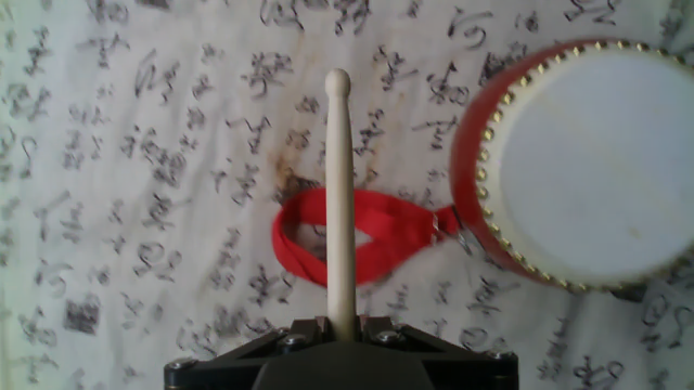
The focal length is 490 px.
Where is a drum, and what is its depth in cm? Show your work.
Position in the image: (572, 155)
Edges: (572, 42), (572, 288)
Apparent span = 288 − 42 = 246 px
Physical span ≈ 16.0 cm
Distance from the camera = focal length × physical span / apparent span = 490 × 16.0 / 246 = 31.9 cm
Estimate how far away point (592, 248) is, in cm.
31.6
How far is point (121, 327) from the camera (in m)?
0.453
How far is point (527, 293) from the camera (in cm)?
43.3
